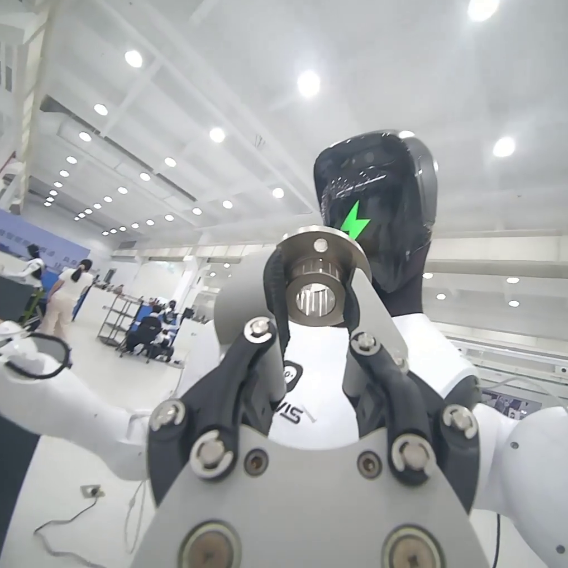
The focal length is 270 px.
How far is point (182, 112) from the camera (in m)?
4.904
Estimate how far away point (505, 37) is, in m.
2.921
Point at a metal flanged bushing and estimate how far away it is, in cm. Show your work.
Position in the image: (319, 257)
Edge pixels: (320, 226), (334, 325)
Apparent size = √((334 - 320)² + (325 - 226)²) = 100 px
True size ≈ 5.3 cm
Distance = focal length · true size / apparent size = 270 · 5.3 / 100 = 14.3 cm
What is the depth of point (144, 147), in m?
5.937
